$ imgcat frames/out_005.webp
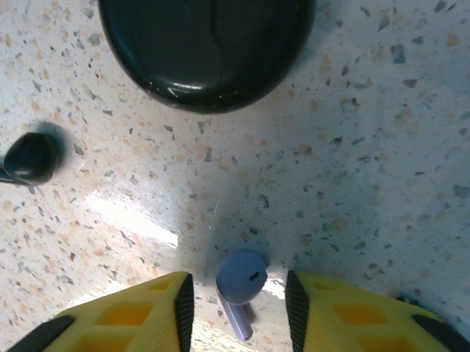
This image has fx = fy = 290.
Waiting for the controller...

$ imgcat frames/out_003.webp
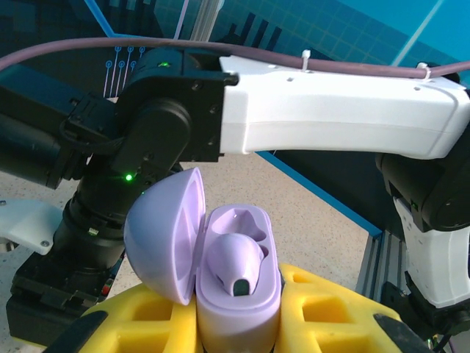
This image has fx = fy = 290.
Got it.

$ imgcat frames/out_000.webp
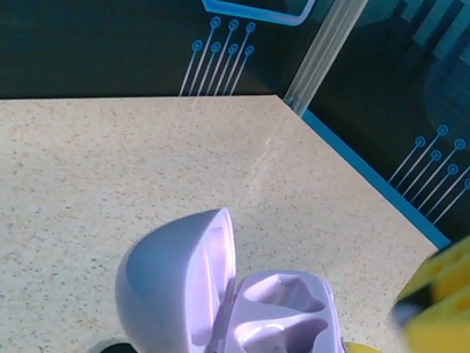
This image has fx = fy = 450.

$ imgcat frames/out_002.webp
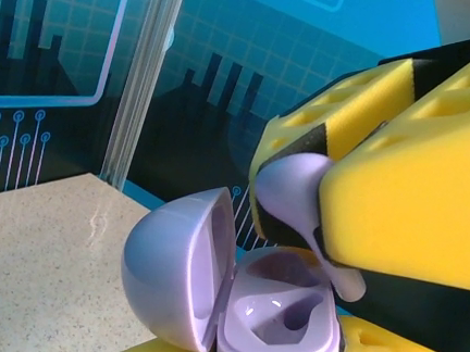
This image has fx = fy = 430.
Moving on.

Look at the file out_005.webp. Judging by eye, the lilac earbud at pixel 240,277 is 0.085 m from the camera.
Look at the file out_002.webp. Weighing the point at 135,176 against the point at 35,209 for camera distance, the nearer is the point at 35,209.
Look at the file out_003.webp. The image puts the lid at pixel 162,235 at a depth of 0.062 m.
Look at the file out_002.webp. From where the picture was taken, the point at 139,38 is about 0.788 m away.
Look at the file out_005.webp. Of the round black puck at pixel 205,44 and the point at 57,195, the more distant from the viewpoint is the point at 57,195.
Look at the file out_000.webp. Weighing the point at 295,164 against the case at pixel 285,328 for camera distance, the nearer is the case at pixel 285,328.
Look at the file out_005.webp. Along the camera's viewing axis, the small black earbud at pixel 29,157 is 0.088 m out.
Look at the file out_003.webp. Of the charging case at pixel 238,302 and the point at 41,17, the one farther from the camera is the point at 41,17.
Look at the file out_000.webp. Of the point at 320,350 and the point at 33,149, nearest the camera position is the point at 320,350.
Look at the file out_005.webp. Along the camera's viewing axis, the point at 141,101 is 0.087 m out.
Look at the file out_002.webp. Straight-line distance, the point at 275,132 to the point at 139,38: 0.750 m.
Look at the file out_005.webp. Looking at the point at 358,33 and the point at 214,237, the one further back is the point at 214,237.
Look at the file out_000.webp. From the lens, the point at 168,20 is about 0.629 m away.
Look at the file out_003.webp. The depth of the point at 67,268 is 0.226 m.
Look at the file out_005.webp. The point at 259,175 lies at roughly 0.086 m from the camera.
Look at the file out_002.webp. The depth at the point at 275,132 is 0.100 m.
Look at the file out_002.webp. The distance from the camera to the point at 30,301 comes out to 0.504 m.
